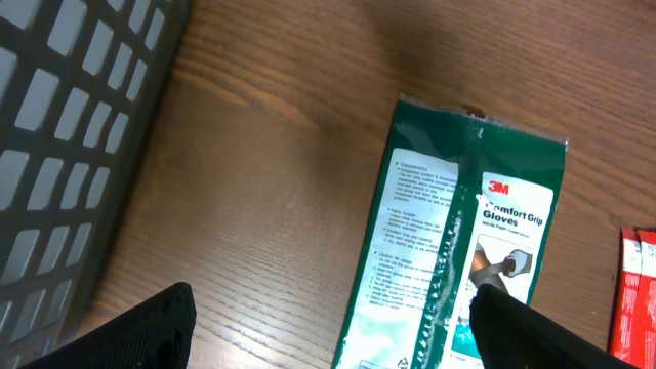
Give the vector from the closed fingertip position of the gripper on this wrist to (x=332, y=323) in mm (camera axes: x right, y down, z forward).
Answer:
(3, 70, 155)

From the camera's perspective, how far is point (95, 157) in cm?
19.2

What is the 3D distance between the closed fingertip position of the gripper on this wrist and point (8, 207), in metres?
0.148

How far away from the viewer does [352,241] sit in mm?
256

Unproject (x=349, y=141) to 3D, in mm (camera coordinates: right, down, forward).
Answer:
(15, -34, 263)

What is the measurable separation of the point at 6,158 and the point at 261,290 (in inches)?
6.63

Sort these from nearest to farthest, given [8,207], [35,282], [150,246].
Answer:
[8,207]
[35,282]
[150,246]

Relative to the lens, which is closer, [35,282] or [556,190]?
[35,282]

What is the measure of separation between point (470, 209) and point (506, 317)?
177mm

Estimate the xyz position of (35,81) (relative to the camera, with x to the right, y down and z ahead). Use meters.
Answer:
(-0.123, -0.043, 0.137)

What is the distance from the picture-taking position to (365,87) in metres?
0.267

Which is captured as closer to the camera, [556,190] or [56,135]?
[56,135]

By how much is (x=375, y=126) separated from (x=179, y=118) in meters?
0.155

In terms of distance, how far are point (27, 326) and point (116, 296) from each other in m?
0.070

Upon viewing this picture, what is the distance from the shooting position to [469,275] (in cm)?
23.9

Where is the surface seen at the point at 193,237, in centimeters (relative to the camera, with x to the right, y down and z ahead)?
(-10.5, 4.0, 25.4)

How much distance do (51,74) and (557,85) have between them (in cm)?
33.5

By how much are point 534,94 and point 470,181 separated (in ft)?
0.323

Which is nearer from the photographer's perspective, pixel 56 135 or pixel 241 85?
pixel 56 135

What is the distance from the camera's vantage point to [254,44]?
0.882 feet

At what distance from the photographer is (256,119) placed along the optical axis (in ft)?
0.862

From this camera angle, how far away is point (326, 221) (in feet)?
0.842

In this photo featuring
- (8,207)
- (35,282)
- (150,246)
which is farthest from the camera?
(150,246)

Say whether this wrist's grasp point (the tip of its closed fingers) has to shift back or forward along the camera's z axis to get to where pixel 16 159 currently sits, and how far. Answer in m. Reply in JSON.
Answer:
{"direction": "forward", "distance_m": 0.044}

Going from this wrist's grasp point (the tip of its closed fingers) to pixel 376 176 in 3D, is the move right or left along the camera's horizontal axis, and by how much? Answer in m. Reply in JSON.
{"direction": "right", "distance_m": 0.037}

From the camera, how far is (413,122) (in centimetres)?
25.9

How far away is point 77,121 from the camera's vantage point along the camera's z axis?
16.7 cm
